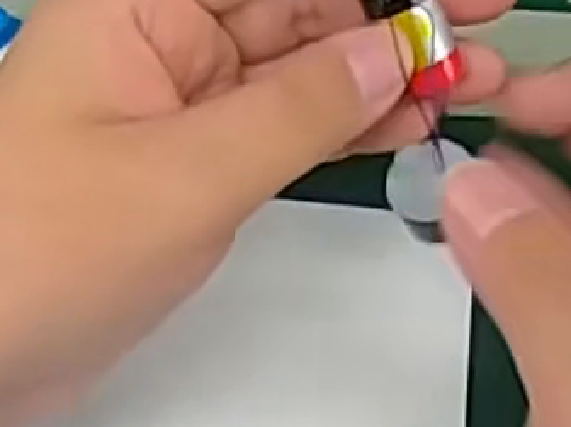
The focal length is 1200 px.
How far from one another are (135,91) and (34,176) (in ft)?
0.099

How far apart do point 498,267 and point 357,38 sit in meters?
0.057

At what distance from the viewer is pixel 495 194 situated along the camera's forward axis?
25.0 cm

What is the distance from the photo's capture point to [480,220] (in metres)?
0.249

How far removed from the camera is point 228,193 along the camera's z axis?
240mm

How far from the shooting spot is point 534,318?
24.6cm

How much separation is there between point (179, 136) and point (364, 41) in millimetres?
50

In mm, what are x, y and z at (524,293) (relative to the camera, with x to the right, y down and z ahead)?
(48, 16, 247)

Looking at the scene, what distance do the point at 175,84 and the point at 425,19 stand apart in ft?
0.181

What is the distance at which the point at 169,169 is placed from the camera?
233 mm

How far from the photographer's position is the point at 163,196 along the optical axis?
232 millimetres

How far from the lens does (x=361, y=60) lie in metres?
0.258

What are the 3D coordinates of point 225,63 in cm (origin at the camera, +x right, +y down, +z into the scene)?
(-1.4, -3.4, 27.1)

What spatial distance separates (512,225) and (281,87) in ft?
0.179

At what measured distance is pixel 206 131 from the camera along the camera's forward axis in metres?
0.237

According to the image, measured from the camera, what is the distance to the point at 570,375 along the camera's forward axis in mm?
243

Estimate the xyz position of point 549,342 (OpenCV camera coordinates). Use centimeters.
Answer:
(5.2, 2.6, 24.5)
